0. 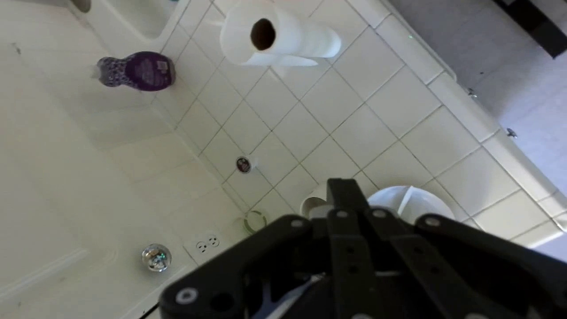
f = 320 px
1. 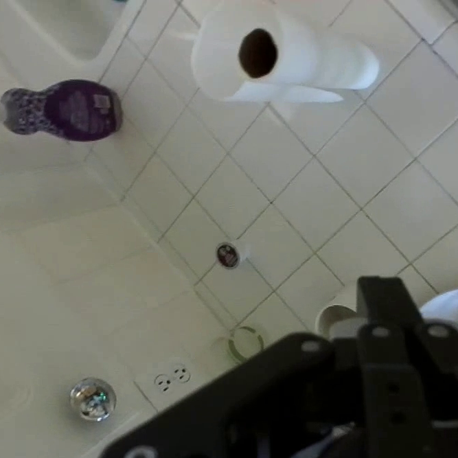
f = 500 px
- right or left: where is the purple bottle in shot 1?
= left
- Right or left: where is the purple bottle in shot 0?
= left
